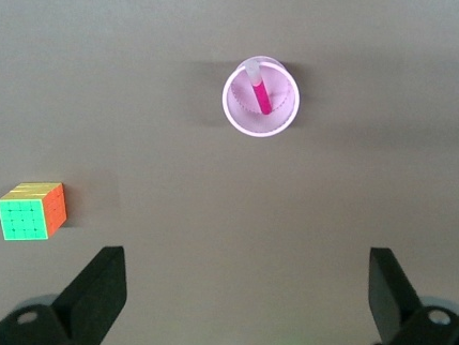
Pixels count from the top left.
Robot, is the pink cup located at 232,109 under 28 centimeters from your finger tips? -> no
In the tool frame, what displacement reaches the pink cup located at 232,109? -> left by 4.2 centimeters; up by 3.9 centimeters; forward by 36.1 centimeters
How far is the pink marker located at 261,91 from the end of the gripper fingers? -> about 36.6 centimeters
